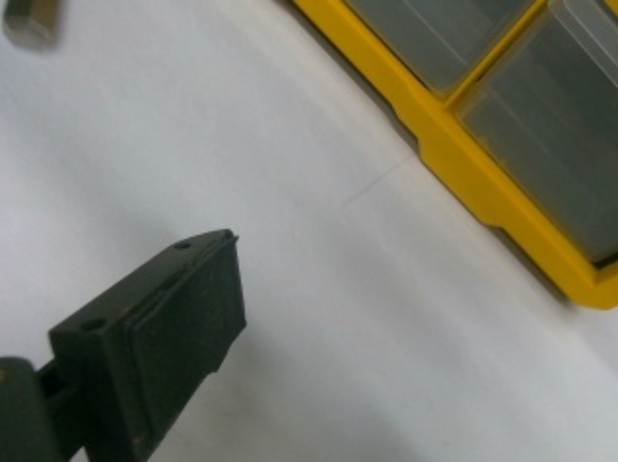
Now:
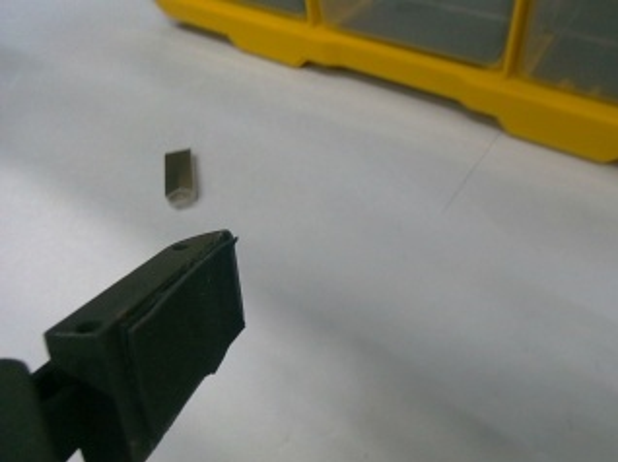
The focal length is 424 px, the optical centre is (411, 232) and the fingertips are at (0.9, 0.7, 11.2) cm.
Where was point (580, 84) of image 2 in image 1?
[494, 148]
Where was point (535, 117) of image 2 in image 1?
[450, 157]
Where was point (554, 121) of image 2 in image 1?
[464, 169]
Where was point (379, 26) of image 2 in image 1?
out of view
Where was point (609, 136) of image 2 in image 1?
[498, 204]
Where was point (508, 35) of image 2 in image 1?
[463, 79]
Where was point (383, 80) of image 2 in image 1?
[325, 39]
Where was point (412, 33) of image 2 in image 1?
[380, 17]
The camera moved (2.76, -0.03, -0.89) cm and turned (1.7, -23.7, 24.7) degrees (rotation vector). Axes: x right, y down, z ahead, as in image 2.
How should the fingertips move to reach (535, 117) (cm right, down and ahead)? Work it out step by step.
In image 1: (450, 157)
Lens distortion: small
Corrected for the turn = (450, 157) rotated by (-1.7, 23.7, -24.7) degrees = (600, 111)
Disparity in x = 600 − 535 = 65 px
Pixels from centre = 600 − 411 = 189 px
Depth = (focal length × move right − pixels from centre × move ahead) / disparity = (424 × 2.76 − 189 × (-0.89)) / 65 = (1170.24 − (-168.21)) / 65 = 1338.45 / 65 = 20.6 cm
Right of the camera = (x − centre x) × depth / focal length = (535 − 411) × 20.6 / 424 = 6.0 cm
Down from the camera = (y − centre y) × depth / focal length = (117 − 232) × 20.6 / 424 = -5.6 cm
Offset = (right, down, depth) − fingertips = (6.0, -5.6, 20.6) − (0.9, 0.7, 11.2) = (5.1, -6.3, 9.4) cm
Between the fingers? no
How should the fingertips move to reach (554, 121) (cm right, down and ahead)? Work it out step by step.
In image 1: (464, 169)
Lens distortion: small
Corrected for the turn = (464, 169) rotated by (-1.7, 23.7, -24.7) degrees = (621, 115)
Disparity in x = 621 − 554 = 67 px
Pixels from centre = 621 − 411 = 210 px
Depth = (focal length × move right − pixels from centre × move ahead) / disparity = (424 × 2.76 − 210 × (-0.89)) / 67 = (1170.24 − (-186.9)) / 67 = 1357.14 / 67 = 20.3 cm
Right of the camera = (x − centre x) × depth / focal length = (554 − 411) × 20.3 / 424 = 6.8 cm
Down from the camera = (y − centre y) × depth / focal length = (121 − 232) × 20.3 / 424 = -5.3 cm
Offset = (right, down, depth) − fingertips = (6.8, -5.3, 20.3) − (0.9, 0.7, 11.2) = (5.9, -6.0, 9.1) cm
Between the fingers? no
